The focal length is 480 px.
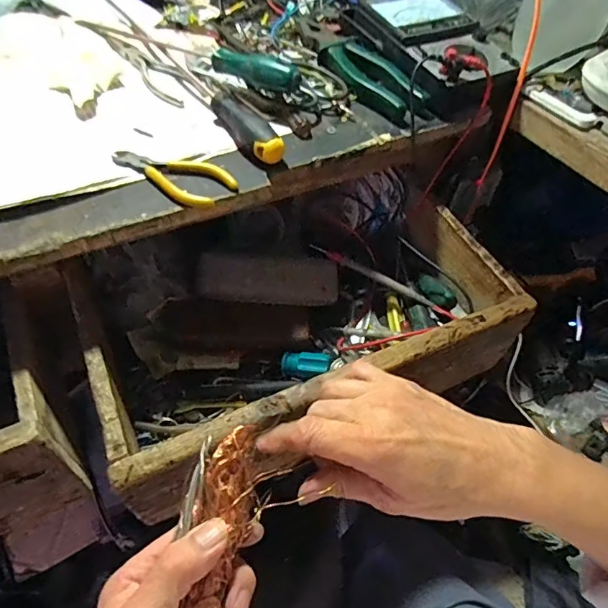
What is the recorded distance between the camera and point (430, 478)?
0.28 m

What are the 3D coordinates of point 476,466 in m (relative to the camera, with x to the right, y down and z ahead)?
(0.102, 0.096, 0.285)

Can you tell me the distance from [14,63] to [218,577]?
0.53 meters

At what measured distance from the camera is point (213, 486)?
0.892 feet

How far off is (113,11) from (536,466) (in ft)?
2.03

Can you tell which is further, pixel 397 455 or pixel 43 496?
pixel 43 496

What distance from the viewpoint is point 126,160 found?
0.41 meters

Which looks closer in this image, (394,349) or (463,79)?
(394,349)

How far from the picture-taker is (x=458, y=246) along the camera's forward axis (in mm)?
518

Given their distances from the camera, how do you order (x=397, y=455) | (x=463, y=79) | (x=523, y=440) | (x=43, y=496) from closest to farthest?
(x=397, y=455) < (x=523, y=440) < (x=43, y=496) < (x=463, y=79)

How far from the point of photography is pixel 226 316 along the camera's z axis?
50.7 cm

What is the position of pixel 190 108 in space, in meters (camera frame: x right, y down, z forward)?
(-0.112, -0.193, 0.477)

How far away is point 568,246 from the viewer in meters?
0.81

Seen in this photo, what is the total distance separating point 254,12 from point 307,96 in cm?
18.3

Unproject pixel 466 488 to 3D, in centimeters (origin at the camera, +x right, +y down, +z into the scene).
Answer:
(9.5, 10.8, 28.3)

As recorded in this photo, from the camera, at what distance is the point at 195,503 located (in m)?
0.27

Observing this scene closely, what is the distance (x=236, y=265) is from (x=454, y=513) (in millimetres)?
341

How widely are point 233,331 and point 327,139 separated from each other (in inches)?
8.48

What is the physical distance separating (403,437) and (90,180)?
0.32 meters

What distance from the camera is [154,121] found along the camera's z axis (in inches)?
18.13

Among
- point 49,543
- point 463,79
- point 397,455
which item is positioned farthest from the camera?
point 49,543

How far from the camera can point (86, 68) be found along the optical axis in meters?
0.47

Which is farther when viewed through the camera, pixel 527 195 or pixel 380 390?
pixel 527 195
